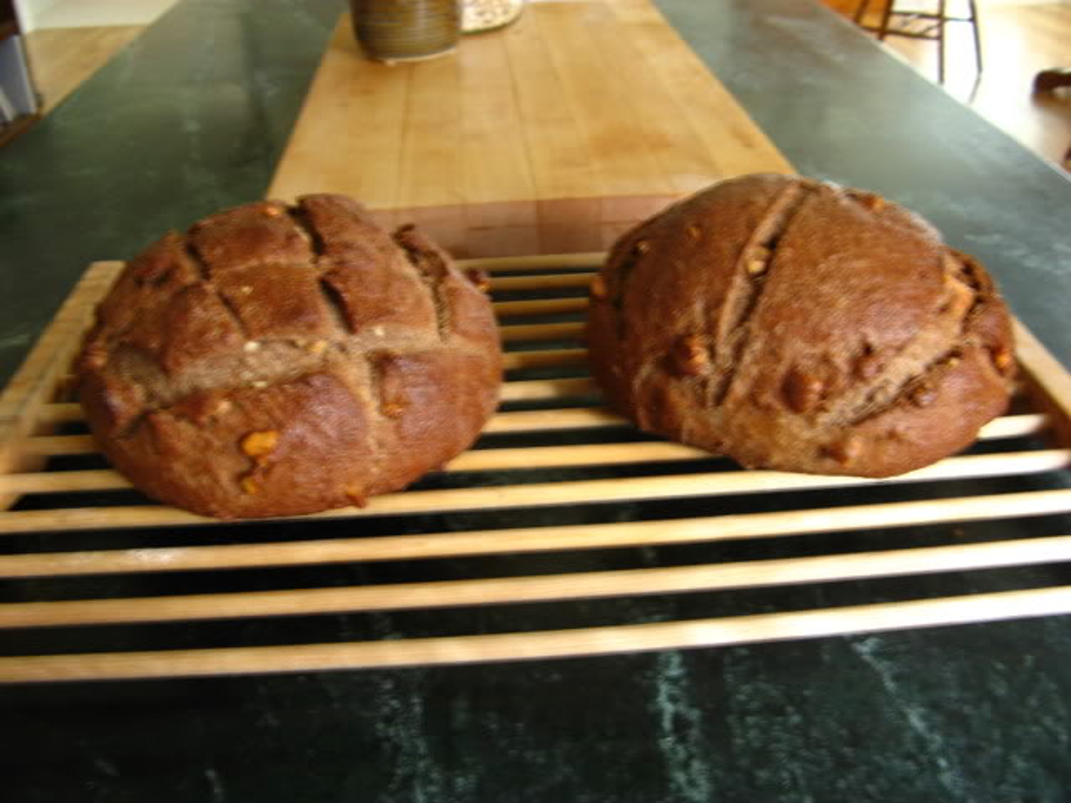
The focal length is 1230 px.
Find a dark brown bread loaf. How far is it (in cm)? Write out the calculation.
Position in the image: (286, 360)
Endpoints: (82, 383), (497, 337)
Size in pixels = √((497 − 82)² + (383 − 337)²) = 418 px
True size ≈ 17.1 cm
Depth = focal length × true size / size in pixels = 1230 × 17.1 / 418 = 50.3 cm
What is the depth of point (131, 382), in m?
0.505
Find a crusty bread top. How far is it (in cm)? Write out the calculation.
Position in the image: (802, 328)
Endpoints: (594, 298), (1013, 362)
Size in pixels = √((1013 − 594)² + (362 − 298)²) = 424 px
True size ≈ 17.6 cm
Depth = focal length × true size / size in pixels = 1230 × 17.6 / 424 = 51.1 cm
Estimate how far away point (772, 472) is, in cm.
52.6
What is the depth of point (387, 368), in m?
0.503
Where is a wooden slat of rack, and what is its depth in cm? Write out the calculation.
Position in the image: (519, 422)
Endpoints: (25, 439), (1046, 422)
Size in pixels = √((1046 − 25)² + (439 − 422)²) = 1021 px
True size ≈ 46.4 cm
Depth = focal length × true size / size in pixels = 1230 × 46.4 / 1021 = 55.9 cm
